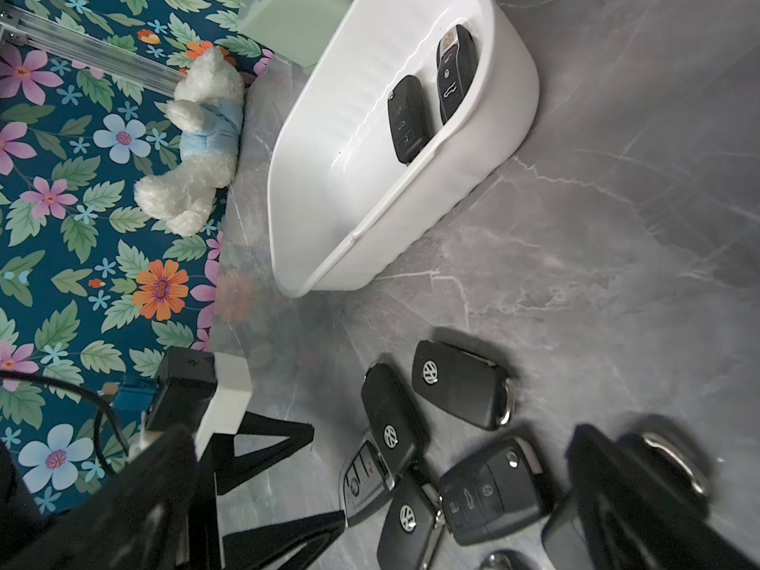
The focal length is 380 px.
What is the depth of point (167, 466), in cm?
8.9
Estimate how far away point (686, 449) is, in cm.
14.5
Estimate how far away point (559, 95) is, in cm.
21.0
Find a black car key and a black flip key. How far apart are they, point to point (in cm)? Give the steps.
Black car key: at (457, 380), depth: about 21.4 cm
Black flip key: at (396, 427), depth: about 24.4 cm
Difference across the image: about 5.0 cm
Depth difference = 24.4 - 21.4 = 3.0 cm
Distance = sqrt(difference across the image^2 + depth difference^2) = sqrt(5.0^2 + 3.0^2) = 5.8 cm
